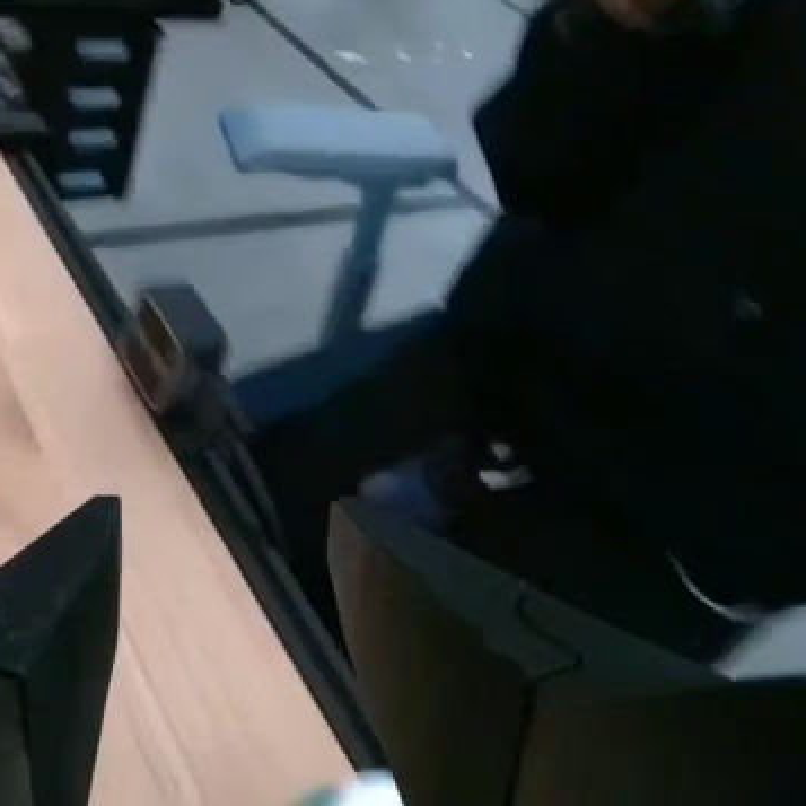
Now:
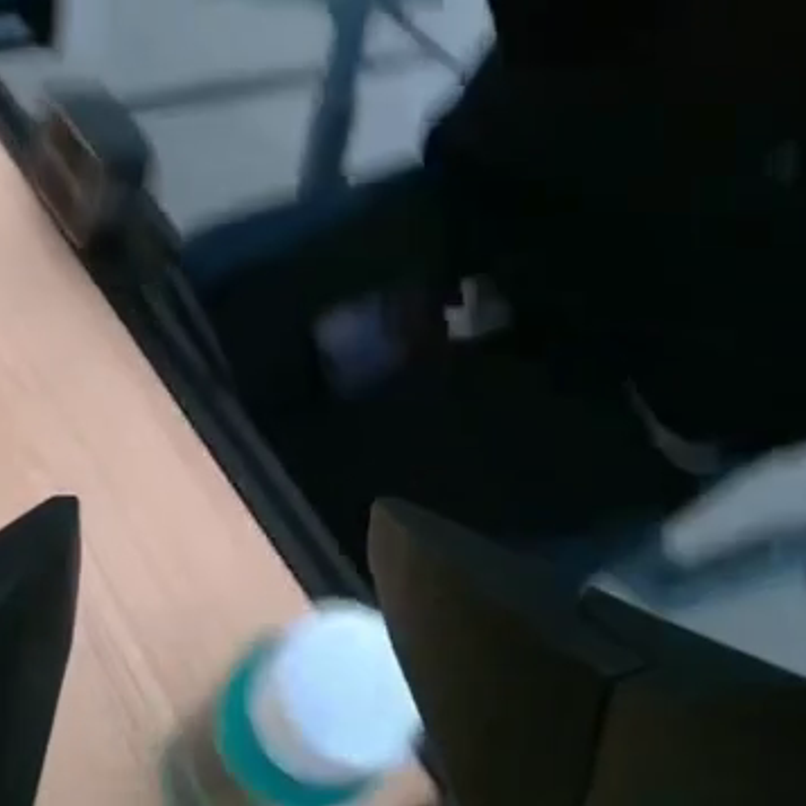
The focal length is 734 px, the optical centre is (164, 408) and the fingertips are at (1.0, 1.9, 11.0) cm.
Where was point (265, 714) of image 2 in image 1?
out of view
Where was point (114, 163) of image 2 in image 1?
[194, 352]
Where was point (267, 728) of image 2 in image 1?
out of view
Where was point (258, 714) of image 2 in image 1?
out of view
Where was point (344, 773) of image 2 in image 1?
out of view
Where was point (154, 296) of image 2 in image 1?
[217, 459]
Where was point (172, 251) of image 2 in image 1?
[234, 423]
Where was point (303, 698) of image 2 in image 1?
out of view
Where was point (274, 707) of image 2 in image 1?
out of view
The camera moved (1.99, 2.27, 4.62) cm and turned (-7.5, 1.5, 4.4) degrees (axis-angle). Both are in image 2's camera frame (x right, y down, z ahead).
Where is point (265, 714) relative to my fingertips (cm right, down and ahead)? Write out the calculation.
In image 1: out of view, so can't triangulate
Depth by eye ≈ 13.1 cm
Right of the camera = (x - centre x) × depth / focal length = (265 - 164) × 13.1 / 734 = 1.8 cm
Down from the camera = (y - centre y) × depth / focal length = (714 - 408) × 13.1 / 734 = 5.5 cm
Offset = (right, down, depth) - fingertips = (1.8, 5.5, 13.1) - (1.0, 1.9, 11.0) = (0.8, 3.6, 2.1) cm
Is that point where the fingertips would close? no
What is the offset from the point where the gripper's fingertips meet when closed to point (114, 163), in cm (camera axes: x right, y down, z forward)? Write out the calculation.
In image 1: (194, 352)
Lens distortion: small
Corrected for the turn = (194, 352) rotated by (7.5, -1.5, -4.4) degrees = (167, 253)
Disparity in y = 253 - 163 = 90 px
Pixels from centre = 253 - 408 = -155 px
Depth = (focal length × move down - pixels from centre × move ahead) / disparity = (734 × 2.27 - (-155) × 4.62) / 90 = (1666.18 - (-716.1)) / 90 = 2382.28 / 90 = 26.5 cm
Right of the camera = (x - centre x) × depth / focal length = (114 - 164) × 26.5 / 734 = -1.8 cm
Down from the camera = (y - centre y) × depth / focal length = (163 - 408) × 26.5 / 734 = -8.8 cm
Offset = (right, down, depth) - fingertips = (-1.8, -8.8, 26.5) - (1.0, 1.9, 11.0) = (-2.8, -10.7, 15.5) cm
Is that point where the fingertips would close? no
